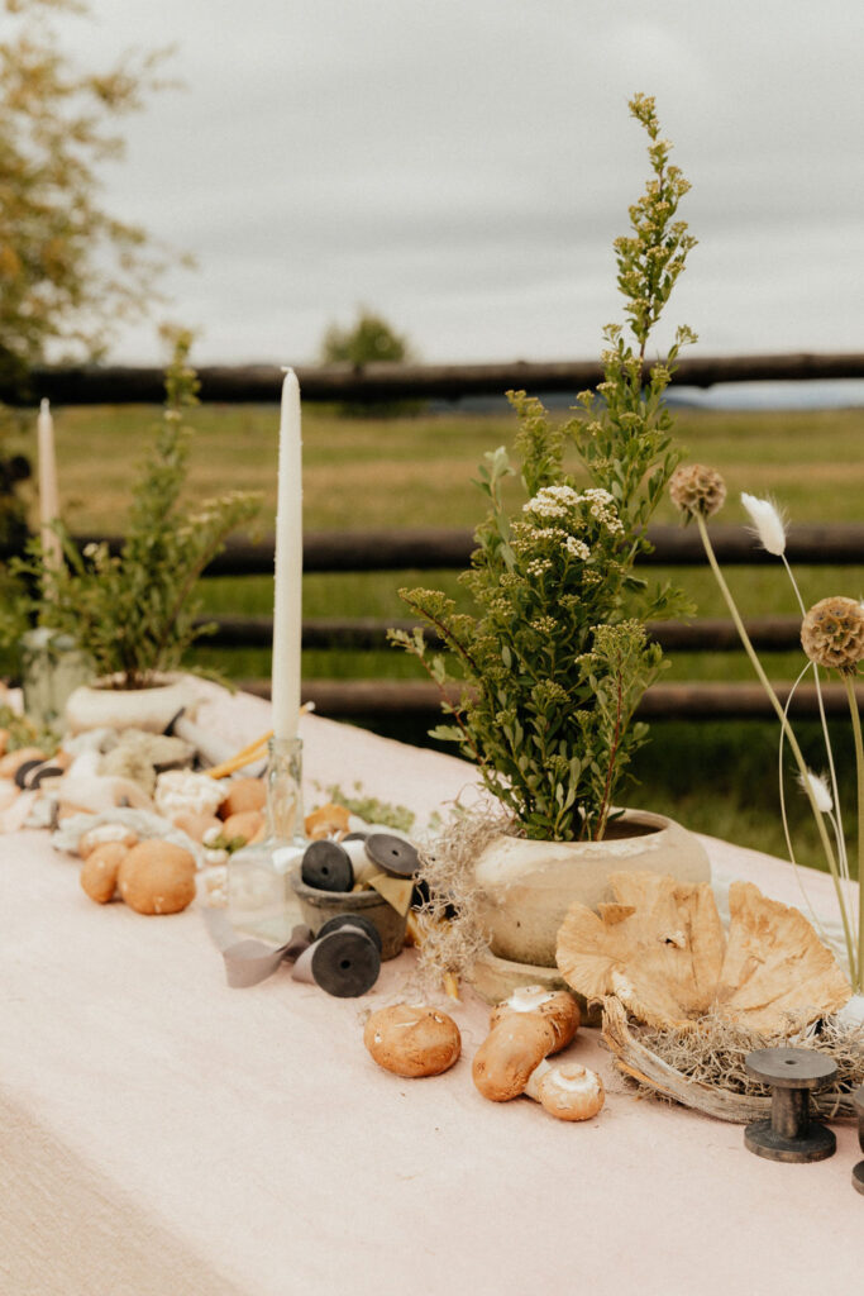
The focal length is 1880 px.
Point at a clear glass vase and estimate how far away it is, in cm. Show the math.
Pixel: (272, 854)
Endpoints: (259, 937), (290, 741)
Size in pixels = sqrt((290 - 259)^2 + (937 - 741)^2) = 198 px
True size ≈ 13.6 cm
Depth = focal length * true size / size in pixels = 1880 * 13.6 / 198 = 129.1 cm
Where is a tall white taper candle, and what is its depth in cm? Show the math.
Pixel: (289, 563)
Endpoints: (283, 735), (291, 370)
Size in pixels = sqrt((291 - 283)^2 + (735 - 370)^2) = 365 px
True size ≈ 23.7 cm
Depth = focal length * true size / size in pixels = 1880 * 23.7 / 365 = 122.1 cm
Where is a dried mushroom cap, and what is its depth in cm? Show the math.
Pixel: (701, 957)
Endpoints: (558, 933), (846, 982)
Size in pixels = sqrt((846 - 558)^2 + (982 - 933)^2) = 292 px
True size ≈ 16.9 cm
Depth = focal length * true size / size in pixels = 1880 * 16.9 / 292 = 108.8 cm
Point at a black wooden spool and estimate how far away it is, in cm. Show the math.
Pixel: (791, 1104)
Endpoints: (789, 1048), (792, 1162)
Size in pixels = sqrt((792 - 789)^2 + (1162 - 1048)^2) = 114 px
True size ≈ 5.9 cm
Depth = focal length * true size / size in pixels = 1880 * 5.9 / 114 = 97.3 cm
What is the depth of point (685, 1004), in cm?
107.7
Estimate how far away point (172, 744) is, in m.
1.656
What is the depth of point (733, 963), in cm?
109.4
